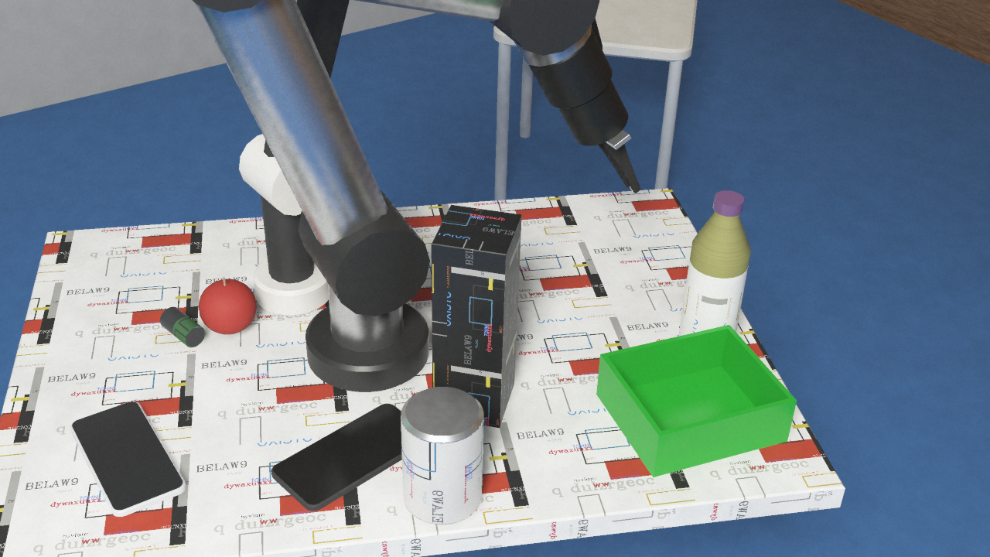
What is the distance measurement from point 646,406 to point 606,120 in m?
0.302

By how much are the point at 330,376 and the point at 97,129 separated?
2.153 meters

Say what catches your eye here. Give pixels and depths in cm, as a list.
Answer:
- battery [182,326]: 126.5 cm
- phone [343,459]: 112.7 cm

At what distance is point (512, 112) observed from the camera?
3.250m

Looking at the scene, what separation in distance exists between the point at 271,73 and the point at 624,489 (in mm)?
507

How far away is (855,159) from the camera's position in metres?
3.075

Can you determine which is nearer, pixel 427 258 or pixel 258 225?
pixel 427 258

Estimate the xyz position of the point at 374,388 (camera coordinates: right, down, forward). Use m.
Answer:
(-0.126, 0.115, 1.215)

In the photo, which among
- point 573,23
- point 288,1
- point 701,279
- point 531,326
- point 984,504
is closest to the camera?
point 288,1

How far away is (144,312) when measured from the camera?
1.324 meters

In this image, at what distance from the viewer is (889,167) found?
3.045 m

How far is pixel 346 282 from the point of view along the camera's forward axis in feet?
3.722

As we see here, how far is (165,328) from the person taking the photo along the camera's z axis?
128.6 centimetres

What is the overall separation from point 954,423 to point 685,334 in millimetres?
1196

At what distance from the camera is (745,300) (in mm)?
2543

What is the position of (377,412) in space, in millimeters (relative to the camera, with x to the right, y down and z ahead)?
(-119, 137, 1183)

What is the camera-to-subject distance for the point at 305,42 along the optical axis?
3.320 ft

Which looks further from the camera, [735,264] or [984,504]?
[984,504]
